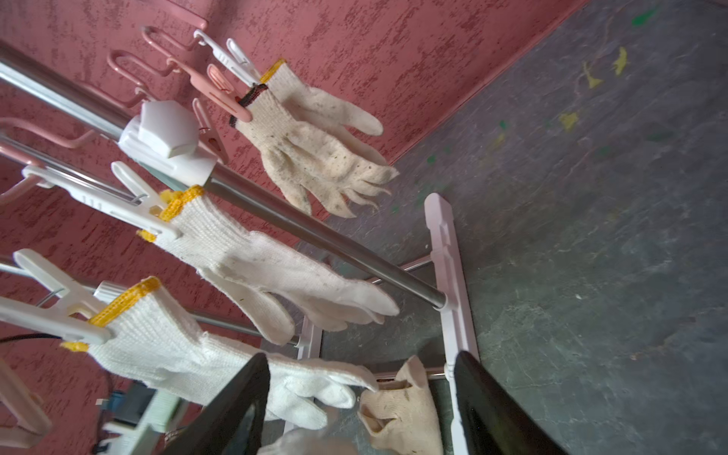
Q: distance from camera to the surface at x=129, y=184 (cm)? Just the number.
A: 16.4
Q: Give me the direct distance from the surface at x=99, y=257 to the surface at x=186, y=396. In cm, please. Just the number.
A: 75.9
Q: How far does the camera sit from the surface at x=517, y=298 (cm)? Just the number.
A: 34.0
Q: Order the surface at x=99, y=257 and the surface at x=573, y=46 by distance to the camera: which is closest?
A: surface at x=573, y=46
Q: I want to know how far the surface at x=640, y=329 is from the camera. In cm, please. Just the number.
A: 25.0
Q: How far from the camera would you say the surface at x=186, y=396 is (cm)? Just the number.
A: 21.5
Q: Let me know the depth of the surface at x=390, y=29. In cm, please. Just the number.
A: 49.6
